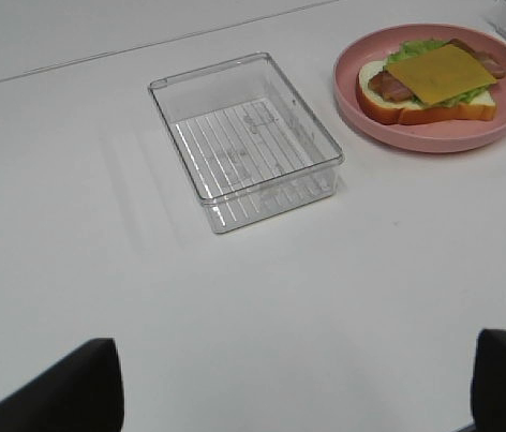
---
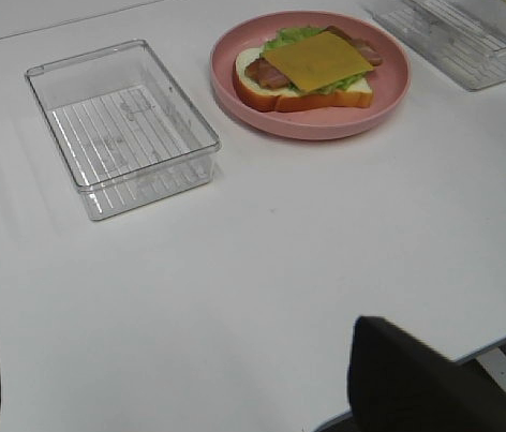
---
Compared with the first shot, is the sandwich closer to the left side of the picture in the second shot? yes
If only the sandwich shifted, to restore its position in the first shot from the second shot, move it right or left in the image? right
